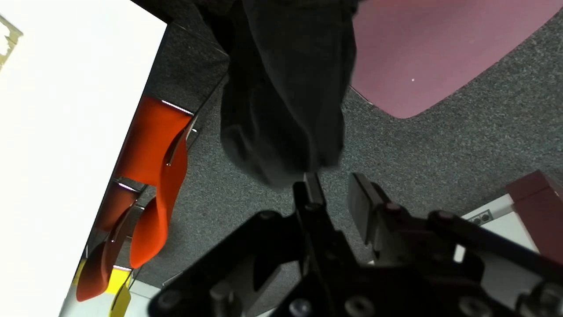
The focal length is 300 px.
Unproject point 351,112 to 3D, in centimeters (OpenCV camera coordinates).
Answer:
(33.9, -20.9, 136.8)

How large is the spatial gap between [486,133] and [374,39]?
3.265 ft

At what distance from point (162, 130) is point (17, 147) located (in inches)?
14.84

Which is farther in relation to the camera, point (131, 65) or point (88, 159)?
point (88, 159)

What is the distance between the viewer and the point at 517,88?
1.195 m

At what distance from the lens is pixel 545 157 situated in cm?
139.8

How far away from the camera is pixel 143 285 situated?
9.761 ft

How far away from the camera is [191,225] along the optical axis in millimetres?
2203

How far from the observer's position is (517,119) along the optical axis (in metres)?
1.285

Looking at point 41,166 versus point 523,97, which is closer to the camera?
point 41,166

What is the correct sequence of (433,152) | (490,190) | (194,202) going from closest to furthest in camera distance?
(433,152) → (490,190) → (194,202)

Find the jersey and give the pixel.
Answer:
(295, 88)

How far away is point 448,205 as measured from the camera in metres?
1.700

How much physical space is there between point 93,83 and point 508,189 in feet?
6.017

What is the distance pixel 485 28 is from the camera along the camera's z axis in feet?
2.112

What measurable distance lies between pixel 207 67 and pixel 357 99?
0.669m

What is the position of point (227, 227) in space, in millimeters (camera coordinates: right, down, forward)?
(-356, 497, 2155)

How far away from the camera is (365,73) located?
743 millimetres
